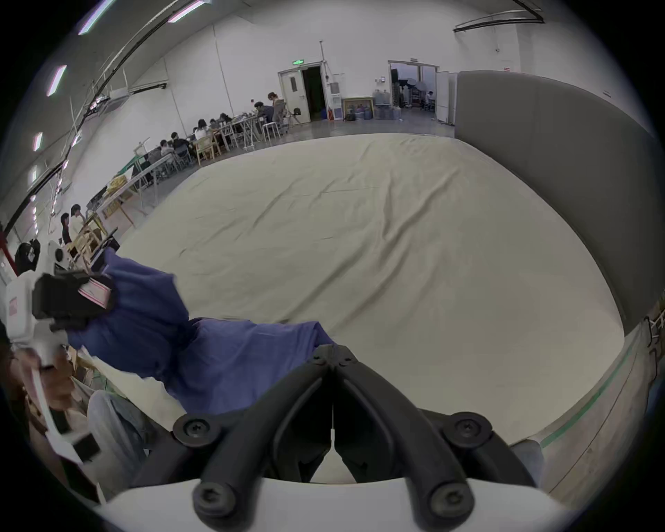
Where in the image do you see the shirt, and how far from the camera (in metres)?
(215, 352), 0.181 metres

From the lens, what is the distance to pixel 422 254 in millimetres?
334

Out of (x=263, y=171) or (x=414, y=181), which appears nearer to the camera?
(x=414, y=181)

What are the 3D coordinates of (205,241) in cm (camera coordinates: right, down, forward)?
(-34.5, -6.8, 46.2)

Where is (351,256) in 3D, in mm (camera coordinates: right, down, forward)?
(34, -17, 351)

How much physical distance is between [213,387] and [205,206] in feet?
2.276

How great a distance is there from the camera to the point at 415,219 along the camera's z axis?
403 millimetres

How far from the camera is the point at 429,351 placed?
222mm

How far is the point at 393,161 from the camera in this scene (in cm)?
66.2

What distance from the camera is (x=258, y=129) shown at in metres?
4.229

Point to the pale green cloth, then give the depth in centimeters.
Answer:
[359,235], 39.0 centimeters

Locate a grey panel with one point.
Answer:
(557, 180)

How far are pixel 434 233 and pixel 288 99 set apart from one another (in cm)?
748.5

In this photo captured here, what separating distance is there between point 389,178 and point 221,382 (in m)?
0.630

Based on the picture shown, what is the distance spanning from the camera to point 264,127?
13.290 ft

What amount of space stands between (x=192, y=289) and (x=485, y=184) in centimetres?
90.0

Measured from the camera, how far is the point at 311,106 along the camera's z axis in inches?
216.46

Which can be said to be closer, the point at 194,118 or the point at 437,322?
the point at 437,322

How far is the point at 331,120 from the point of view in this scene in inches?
213.74

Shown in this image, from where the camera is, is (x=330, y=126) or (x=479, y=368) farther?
(x=330, y=126)
